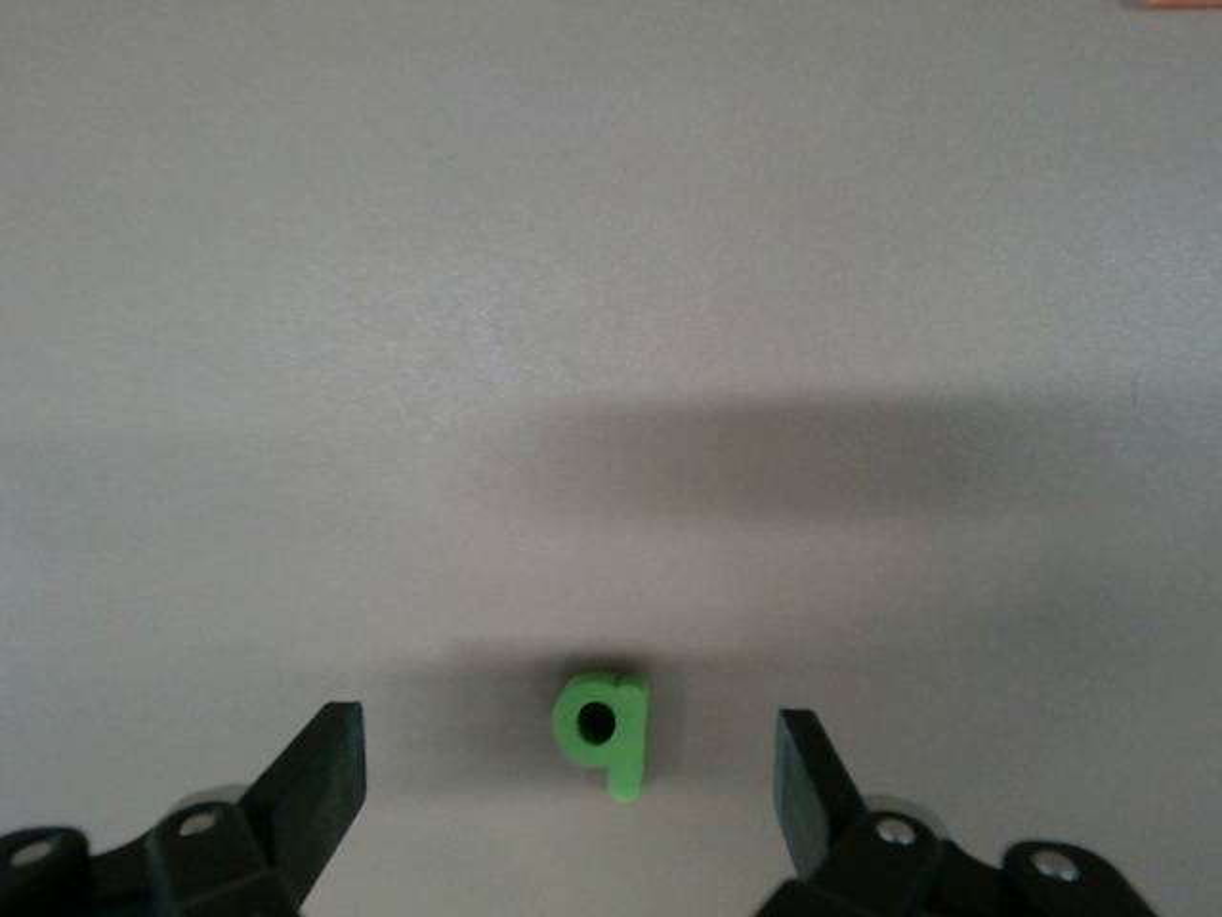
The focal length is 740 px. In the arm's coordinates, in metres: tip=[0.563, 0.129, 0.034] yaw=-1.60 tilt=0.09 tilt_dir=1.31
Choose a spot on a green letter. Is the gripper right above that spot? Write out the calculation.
Green letter: at (606, 726)
Going straight down, the gripper lands at: (588, 696)
Offset right in the image ≈ 0.003 m
Offset up in the image ≈ -0.011 m
Image right, in the arm's axes = (cos(yaw), sin(yaw)) = (cos(-1.60), sin(-1.60)) = (-0.029, -1.000)
Image up, in the arm's axes = (-sin(yaw), cos(yaw)) = (1.000, -0.029)
Move = offset right × image right + offset up × image up = 0.003 × (-0.029, -1.000) + (-0.011) × (1.000, -0.029) = (-0.011, -0.003) m
New position = tip + move = (0.563, 0.129) + (-0.011, -0.003) = (0.552, 0.126) m
Distance to move = √((-0.011)² + (-0.003)²) = 0.011 m
Lined up (within 0.02 m)? 0.011 < 0.02, so yes
